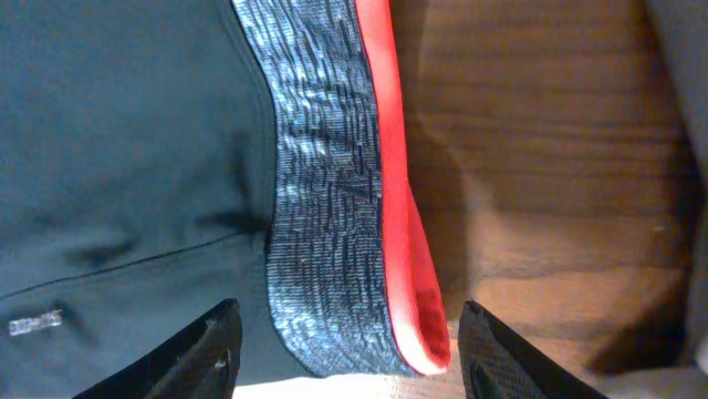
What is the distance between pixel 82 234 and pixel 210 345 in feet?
0.39

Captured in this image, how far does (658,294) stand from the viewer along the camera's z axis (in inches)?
4.73

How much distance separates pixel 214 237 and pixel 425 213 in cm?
7.8

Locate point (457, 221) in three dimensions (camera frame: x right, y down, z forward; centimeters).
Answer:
(3.8, 0.8, 12.9)

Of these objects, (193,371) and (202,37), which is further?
(202,37)

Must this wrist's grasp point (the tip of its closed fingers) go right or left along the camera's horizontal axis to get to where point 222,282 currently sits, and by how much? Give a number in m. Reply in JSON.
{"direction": "left", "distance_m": 0.045}

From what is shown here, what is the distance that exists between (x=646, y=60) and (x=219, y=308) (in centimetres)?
14.0

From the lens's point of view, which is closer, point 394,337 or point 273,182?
point 394,337

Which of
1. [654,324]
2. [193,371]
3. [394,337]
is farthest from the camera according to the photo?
[654,324]

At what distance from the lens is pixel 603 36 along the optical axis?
0.11 metres

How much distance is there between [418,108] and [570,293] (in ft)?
0.28

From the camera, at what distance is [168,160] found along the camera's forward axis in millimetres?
141

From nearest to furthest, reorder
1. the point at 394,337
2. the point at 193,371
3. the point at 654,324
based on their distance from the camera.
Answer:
the point at 193,371 < the point at 394,337 < the point at 654,324

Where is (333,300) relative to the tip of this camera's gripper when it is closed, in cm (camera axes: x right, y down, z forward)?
(-0.5, -0.5, 1.1)

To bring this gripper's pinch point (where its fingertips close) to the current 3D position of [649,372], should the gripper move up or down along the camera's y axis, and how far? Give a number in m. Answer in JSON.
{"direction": "down", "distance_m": 0.020}

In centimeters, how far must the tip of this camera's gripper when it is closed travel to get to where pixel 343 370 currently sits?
3.4

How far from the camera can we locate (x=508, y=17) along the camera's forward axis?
0.11 m

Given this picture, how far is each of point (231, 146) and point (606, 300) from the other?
0.472 ft

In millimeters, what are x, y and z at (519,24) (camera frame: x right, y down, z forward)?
(53, -54, 112)

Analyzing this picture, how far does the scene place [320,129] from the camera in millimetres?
116

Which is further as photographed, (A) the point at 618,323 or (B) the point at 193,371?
(A) the point at 618,323

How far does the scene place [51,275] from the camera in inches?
6.24

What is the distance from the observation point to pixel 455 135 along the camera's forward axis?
4.83 inches

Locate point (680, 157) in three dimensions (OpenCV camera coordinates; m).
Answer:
(0.103, -0.012, 0.110)

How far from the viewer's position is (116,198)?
5.84 inches

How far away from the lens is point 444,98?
0.396ft

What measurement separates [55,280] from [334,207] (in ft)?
0.46
